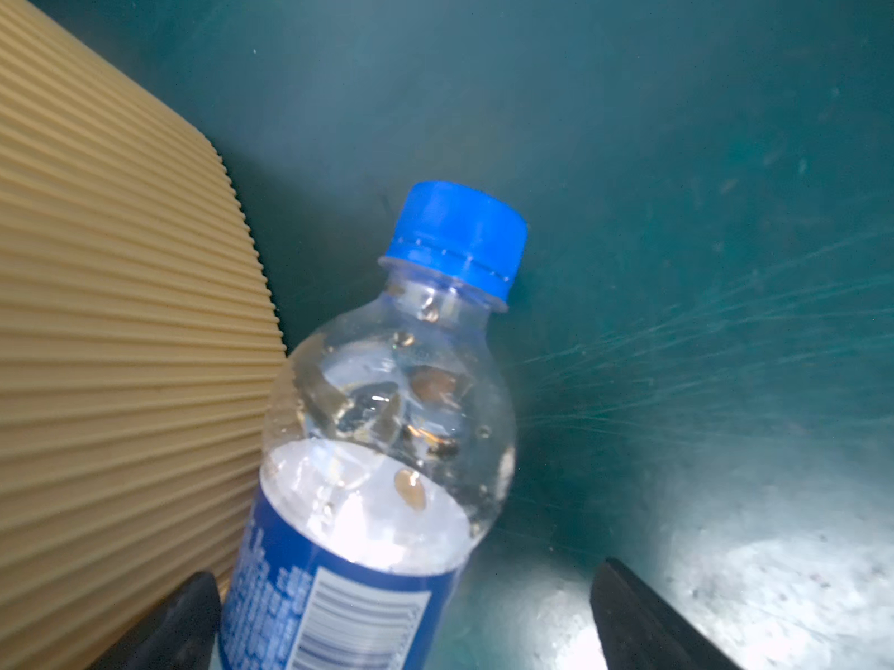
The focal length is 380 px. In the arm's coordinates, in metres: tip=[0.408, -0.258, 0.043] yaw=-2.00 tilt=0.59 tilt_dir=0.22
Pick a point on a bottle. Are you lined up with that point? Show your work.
Bottle: at (357, 589)
Spot straight below the gripper: (395, 588)
Offset right in the image ≈ 0.000 m
Offset up in the image ≈ 0.011 m
Image right, in the arm's axes = (cos(yaw), sin(yaw)) = (cos(-2.00), sin(-2.00)) = (-0.416, -0.909)
Image up, in the arm's axes = (-sin(yaw), cos(yaw)) = (0.909, -0.416)
Move = offset right · image right + offset up · image up = 0.000 · (-0.416, -0.909) + 0.011 · (0.909, -0.416) = (0.010, -0.005) m
Target = tip + move = (0.408, -0.258) + (0.010, -0.005) = (0.418, -0.263) m
Distance to move = √(0.010² + (-0.005)²) = 0.011 m
Lined up (within 0.02 m)? 0.011 < 0.02, so yes
